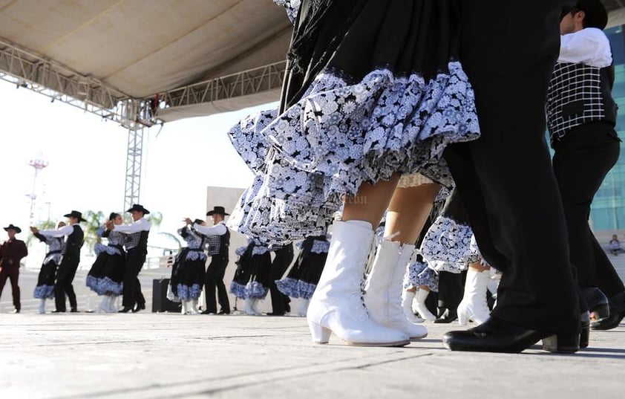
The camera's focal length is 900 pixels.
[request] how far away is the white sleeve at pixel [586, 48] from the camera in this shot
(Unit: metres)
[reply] around 4.959 metres
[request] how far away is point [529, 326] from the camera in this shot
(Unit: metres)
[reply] around 3.485 metres
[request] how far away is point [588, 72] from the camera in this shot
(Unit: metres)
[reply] around 5.087 metres
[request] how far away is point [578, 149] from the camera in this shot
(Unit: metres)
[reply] around 4.993 metres
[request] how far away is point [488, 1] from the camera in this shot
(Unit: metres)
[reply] around 3.702 metres
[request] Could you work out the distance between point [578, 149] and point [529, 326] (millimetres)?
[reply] around 1806 millimetres
